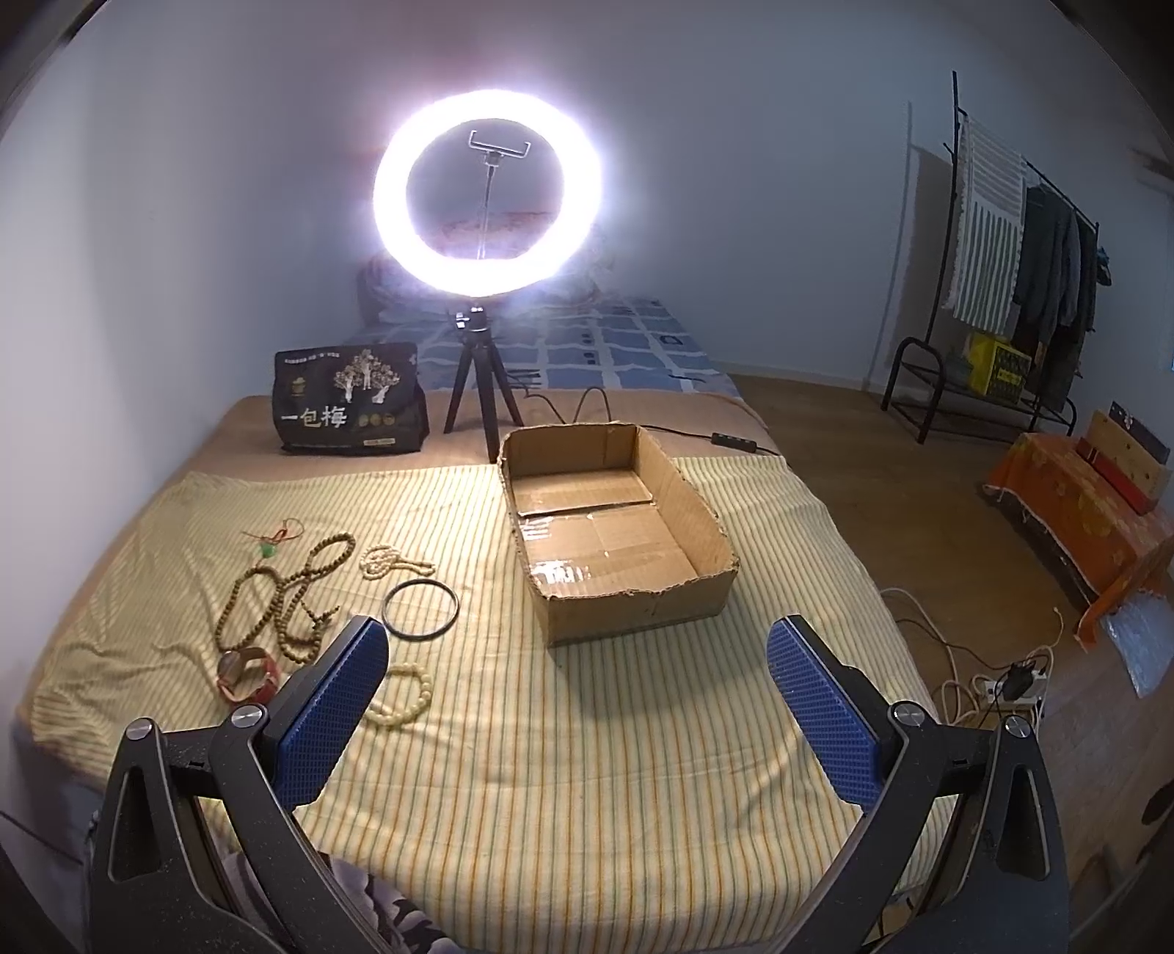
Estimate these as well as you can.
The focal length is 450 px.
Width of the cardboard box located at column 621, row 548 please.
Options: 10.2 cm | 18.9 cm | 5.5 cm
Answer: 18.9 cm
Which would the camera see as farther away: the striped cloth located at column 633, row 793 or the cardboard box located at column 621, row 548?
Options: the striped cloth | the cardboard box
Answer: the cardboard box
